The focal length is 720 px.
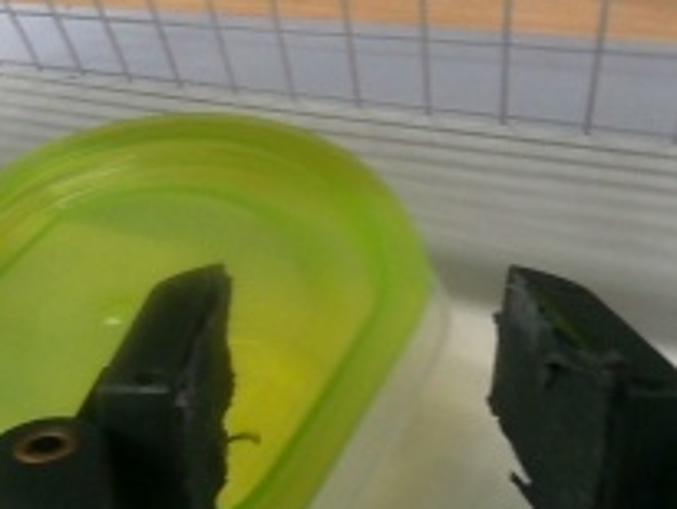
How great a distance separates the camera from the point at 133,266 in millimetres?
140

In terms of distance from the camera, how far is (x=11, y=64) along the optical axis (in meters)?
0.32

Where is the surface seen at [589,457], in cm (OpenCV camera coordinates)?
(2.6, 2.1, 7.5)

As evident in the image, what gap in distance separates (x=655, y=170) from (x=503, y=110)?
0.05 m

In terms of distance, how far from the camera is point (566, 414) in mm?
80

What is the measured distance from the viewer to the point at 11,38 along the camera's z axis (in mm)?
338

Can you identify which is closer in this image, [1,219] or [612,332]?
[612,332]

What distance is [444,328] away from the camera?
18.6 cm

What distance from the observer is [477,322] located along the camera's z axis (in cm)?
18.6

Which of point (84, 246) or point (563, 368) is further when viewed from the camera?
point (84, 246)

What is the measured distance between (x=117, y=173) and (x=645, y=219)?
14.1cm

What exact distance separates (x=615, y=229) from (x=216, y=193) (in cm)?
11.8

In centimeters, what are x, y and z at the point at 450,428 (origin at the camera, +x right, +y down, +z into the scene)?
(2.6, 4.0, 16.7)

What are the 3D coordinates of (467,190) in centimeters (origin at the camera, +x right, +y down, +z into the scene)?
(3.8, -1.9, 22.0)

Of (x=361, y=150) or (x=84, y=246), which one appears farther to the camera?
(x=361, y=150)

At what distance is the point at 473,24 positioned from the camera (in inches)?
12.87

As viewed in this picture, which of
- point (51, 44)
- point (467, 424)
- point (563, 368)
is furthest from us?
point (51, 44)

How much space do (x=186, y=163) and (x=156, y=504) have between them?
0.08 metres

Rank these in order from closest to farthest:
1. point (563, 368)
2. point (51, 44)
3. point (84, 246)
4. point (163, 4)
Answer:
1. point (563, 368)
2. point (84, 246)
3. point (51, 44)
4. point (163, 4)

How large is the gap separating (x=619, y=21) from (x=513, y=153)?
0.432ft

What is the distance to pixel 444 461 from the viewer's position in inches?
6.36

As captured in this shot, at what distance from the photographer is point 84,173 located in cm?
14.3

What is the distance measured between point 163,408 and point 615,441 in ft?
0.14
